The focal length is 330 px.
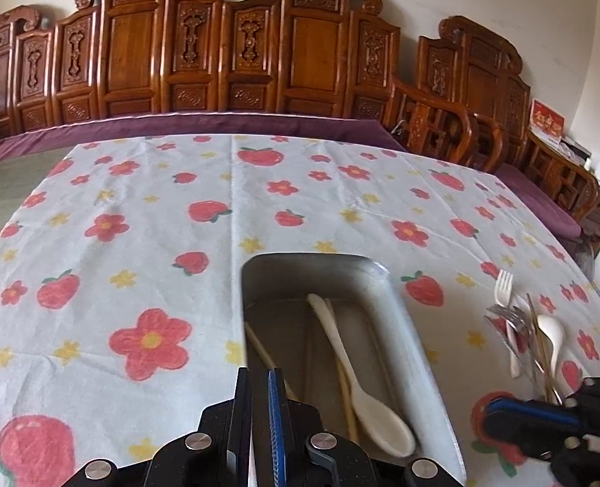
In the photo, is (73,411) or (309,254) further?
(309,254)

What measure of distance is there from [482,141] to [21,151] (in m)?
1.558

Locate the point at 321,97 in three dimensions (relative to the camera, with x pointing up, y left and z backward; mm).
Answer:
(584, -98, -1202)

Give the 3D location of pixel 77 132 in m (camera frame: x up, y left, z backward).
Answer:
(0.444, 0.772, -0.924)

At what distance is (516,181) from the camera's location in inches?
43.88

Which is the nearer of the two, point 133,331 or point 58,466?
point 58,466

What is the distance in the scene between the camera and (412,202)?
50.2 cm

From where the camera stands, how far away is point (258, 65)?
1.109m

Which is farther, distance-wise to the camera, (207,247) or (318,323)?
(207,247)

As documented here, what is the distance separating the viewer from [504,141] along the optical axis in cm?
78.9

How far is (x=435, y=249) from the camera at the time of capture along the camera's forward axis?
1.333 ft

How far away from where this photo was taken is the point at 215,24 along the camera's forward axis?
39.74 inches

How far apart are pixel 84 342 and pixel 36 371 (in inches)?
2.05

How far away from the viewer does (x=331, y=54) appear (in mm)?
1132

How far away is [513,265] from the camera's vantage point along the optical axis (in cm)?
42.2

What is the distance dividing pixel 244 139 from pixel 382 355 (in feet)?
1.610

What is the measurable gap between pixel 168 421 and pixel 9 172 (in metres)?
0.633

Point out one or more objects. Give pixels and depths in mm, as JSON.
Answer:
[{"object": "white spoon", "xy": [381, 424], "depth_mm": 197}, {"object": "metal tray", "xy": [406, 352], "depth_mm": 221}]
